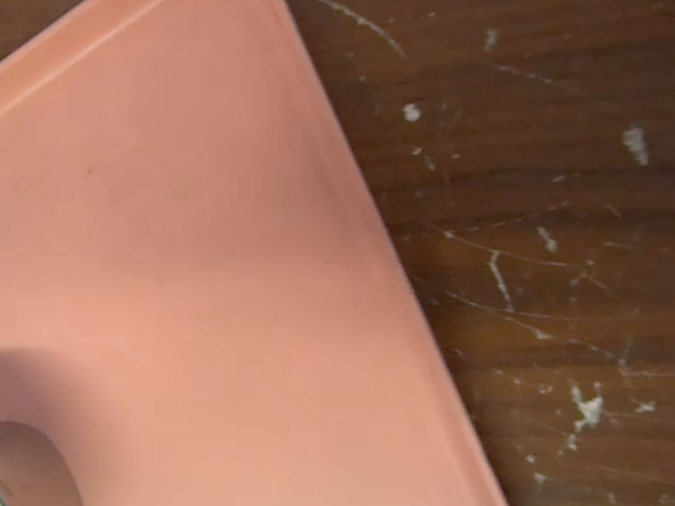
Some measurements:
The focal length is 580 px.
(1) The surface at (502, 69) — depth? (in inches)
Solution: That's 7.3 in.
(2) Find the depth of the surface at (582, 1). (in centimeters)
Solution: The depth is 18.3 cm.
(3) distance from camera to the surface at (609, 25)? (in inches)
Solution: Looks like 7.2 in.
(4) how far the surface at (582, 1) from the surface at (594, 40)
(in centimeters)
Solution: It's about 1.1 cm.
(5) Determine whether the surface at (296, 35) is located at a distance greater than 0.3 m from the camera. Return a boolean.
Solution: false
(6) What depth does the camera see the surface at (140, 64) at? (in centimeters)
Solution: It's 19.3 cm away.
